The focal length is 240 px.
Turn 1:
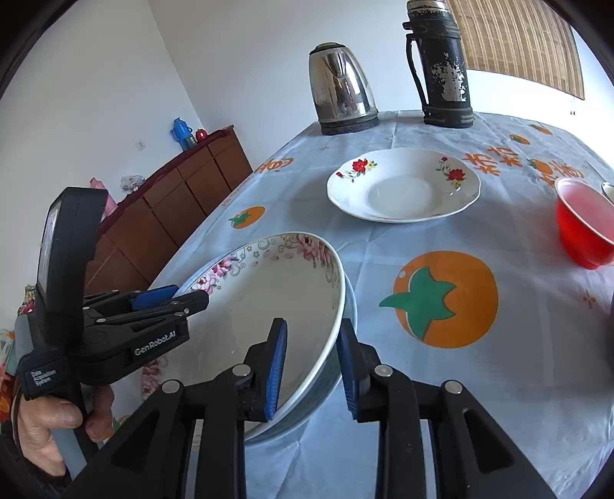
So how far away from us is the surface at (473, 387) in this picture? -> 4.2 in.
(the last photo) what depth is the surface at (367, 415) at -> 2.6 in.
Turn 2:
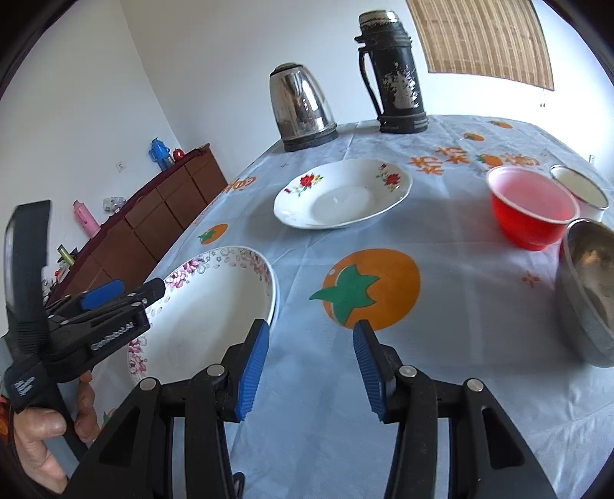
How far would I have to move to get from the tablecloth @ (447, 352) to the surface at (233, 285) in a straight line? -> 8.2 in.
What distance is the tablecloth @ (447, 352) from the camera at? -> 5.4 in.
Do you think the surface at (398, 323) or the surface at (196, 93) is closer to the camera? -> The surface at (398, 323).
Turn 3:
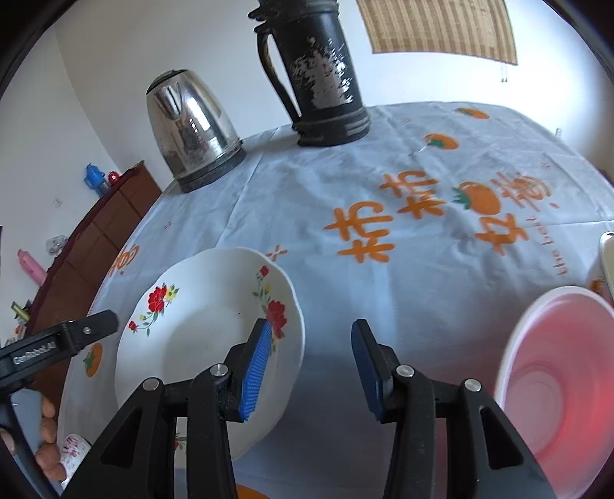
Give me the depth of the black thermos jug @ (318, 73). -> 10.1 in.
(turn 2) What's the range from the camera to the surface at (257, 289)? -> 8.7 in.
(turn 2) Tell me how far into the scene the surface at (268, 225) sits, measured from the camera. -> 12.9 in.
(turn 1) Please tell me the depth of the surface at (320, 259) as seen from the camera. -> 6.6 in.
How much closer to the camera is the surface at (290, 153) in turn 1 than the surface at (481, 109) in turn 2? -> 24.3 in.
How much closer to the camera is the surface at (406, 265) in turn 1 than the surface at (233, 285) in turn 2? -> 1.9 in.
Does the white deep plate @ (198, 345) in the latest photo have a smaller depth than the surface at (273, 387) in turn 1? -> No.
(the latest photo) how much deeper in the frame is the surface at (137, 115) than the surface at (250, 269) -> 45.5 in.
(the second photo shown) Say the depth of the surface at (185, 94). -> 66.4 in.
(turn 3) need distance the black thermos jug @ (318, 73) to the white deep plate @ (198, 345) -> 14.4 in.
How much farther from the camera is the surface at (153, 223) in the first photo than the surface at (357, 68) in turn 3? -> 16.6 in.
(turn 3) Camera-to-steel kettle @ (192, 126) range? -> 13.3 in.
